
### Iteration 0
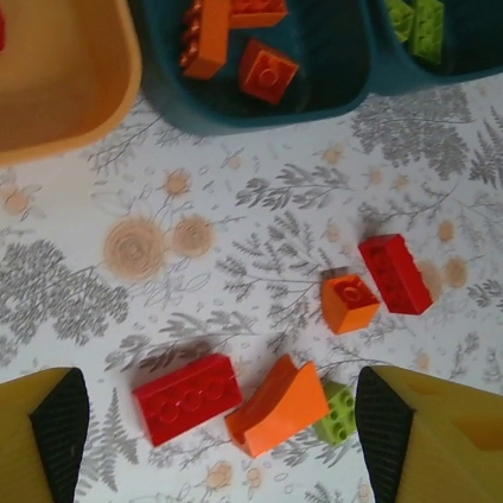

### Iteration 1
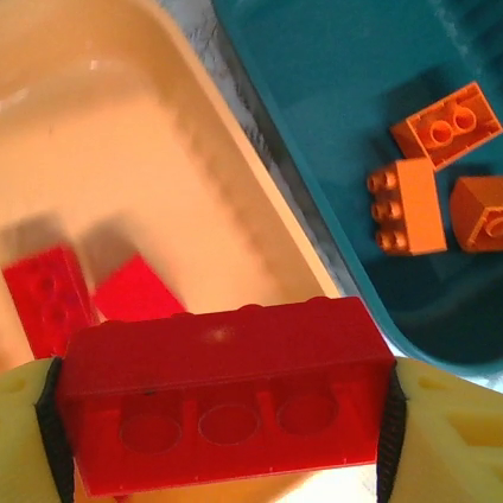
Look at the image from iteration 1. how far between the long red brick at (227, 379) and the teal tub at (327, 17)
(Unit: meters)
0.25 m
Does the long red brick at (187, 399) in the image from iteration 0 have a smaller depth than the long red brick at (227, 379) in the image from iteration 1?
no
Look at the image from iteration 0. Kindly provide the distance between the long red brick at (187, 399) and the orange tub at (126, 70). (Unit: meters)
0.20 m
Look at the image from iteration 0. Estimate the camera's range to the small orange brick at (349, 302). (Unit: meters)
0.34 m
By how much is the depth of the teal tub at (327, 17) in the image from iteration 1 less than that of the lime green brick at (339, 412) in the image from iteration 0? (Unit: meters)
0.06 m
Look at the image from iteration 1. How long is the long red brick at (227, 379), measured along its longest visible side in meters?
0.06 m
